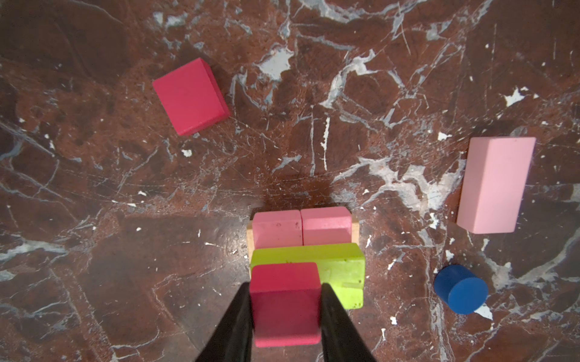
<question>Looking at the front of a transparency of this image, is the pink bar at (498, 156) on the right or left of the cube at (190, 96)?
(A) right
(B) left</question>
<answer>(A) right</answer>
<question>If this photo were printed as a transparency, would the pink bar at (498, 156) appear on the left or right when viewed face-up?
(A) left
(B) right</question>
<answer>(B) right</answer>
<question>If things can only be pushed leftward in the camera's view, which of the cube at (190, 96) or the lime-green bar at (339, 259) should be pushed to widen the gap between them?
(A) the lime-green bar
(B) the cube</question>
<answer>(B) the cube</answer>
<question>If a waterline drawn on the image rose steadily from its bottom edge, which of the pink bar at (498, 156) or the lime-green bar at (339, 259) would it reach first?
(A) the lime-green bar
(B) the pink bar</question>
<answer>(A) the lime-green bar</answer>
